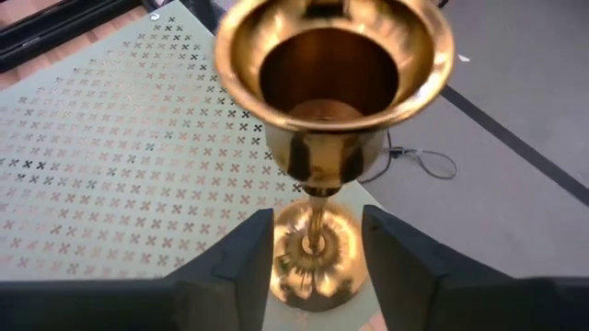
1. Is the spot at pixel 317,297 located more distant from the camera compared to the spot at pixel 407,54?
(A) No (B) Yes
(B)
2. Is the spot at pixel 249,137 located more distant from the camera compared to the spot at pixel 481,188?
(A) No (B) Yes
(A)
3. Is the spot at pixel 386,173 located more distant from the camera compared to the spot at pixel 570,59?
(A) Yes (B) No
(B)
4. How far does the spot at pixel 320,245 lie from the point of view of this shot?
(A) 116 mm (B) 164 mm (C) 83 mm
(B)
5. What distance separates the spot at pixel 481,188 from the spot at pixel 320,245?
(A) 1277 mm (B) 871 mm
(A)
